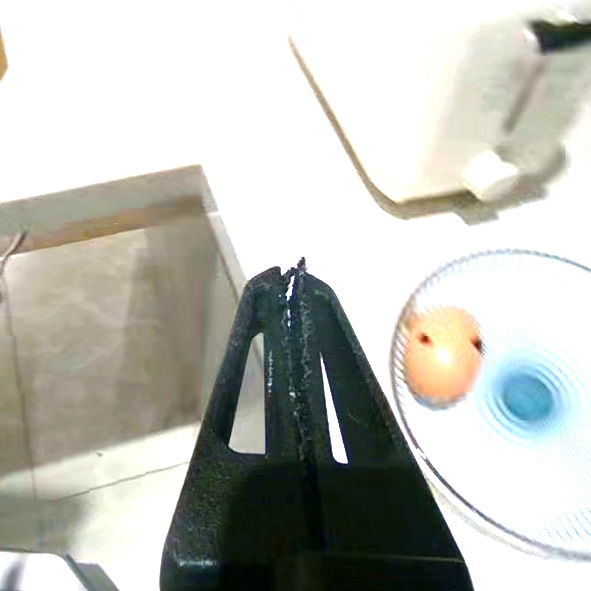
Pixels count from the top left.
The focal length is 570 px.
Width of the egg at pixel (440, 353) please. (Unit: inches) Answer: Best guess: 1.6 inches.
